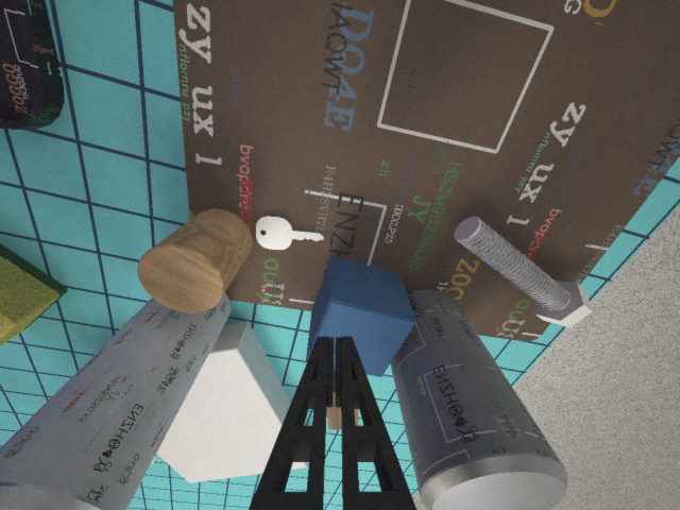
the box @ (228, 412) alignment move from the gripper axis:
Left by 99 mm, down by 156 mm.
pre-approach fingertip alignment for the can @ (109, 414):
Left by 95 mm, down by 29 mm.
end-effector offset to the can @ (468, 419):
Right by 61 mm, down by 41 mm, back by 7 mm.
